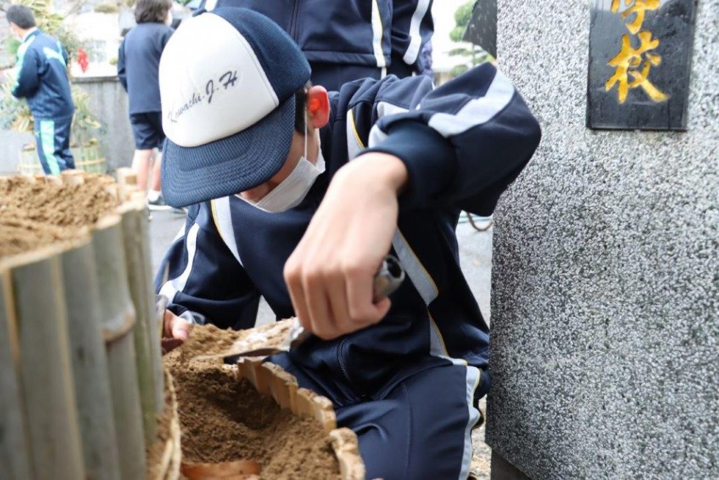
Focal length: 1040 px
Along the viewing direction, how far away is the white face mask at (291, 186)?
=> About 131.7 cm.
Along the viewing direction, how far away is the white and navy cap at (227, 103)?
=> About 116.6 cm.
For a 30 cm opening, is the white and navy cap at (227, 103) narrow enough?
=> Yes.
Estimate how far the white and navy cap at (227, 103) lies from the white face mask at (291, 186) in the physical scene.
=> About 18.4 cm.
